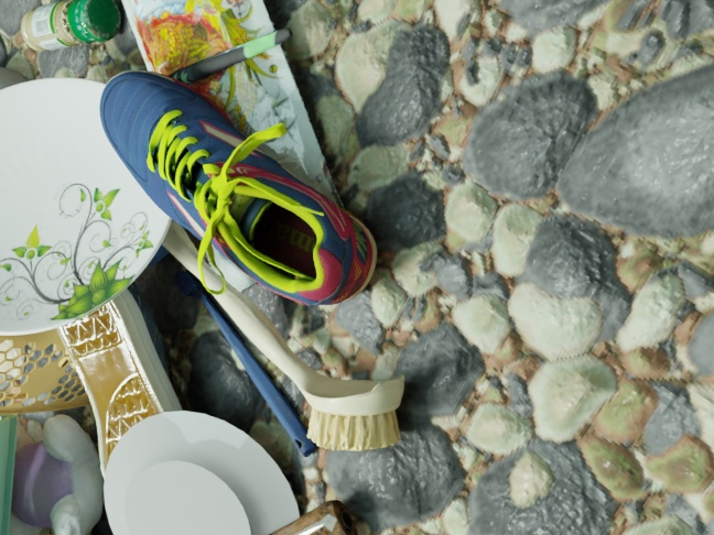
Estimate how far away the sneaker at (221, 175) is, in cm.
68.0
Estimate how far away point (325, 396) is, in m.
0.69
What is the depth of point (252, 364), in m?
0.77
